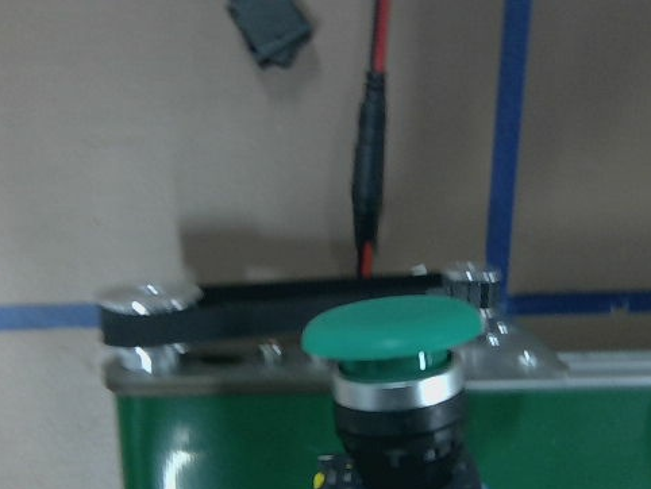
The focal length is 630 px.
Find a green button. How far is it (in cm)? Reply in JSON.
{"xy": [401, 326], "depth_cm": 13.5}
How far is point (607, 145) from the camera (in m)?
0.238
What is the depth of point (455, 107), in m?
0.227
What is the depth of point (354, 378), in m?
0.137
